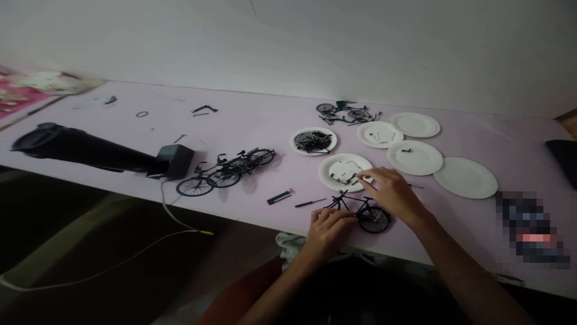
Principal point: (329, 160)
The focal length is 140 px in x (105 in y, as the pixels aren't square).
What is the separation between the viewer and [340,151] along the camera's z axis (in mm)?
447

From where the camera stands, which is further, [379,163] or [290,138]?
[290,138]

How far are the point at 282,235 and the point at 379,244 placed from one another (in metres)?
0.329

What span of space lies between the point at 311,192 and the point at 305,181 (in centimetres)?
4.5

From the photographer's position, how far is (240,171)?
40.6cm

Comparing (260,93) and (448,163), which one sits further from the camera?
(260,93)

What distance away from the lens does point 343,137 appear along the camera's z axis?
18.91 inches

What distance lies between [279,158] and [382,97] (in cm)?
52.6

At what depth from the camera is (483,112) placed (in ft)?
1.868

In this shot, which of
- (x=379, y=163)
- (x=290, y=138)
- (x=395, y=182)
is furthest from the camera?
(x=290, y=138)

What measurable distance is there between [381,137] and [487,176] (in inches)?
12.65

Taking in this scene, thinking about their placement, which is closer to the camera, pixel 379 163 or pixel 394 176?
pixel 394 176

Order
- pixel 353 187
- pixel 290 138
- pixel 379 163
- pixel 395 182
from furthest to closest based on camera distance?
pixel 290 138
pixel 379 163
pixel 353 187
pixel 395 182

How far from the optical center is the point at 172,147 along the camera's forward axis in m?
0.435

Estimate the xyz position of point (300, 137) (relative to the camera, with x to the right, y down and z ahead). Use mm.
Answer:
(-98, -102, 476)

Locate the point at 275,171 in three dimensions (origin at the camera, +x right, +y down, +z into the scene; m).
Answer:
(-0.160, 0.042, 0.422)

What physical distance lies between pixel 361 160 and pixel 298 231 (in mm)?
287

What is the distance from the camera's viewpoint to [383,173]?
266 mm

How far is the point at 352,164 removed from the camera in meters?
0.418

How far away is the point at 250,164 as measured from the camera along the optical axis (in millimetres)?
408

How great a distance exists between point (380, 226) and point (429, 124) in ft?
1.551

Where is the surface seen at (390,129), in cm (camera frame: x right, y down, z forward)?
(21.3, -14.3, 49.7)

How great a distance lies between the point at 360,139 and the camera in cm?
47.4
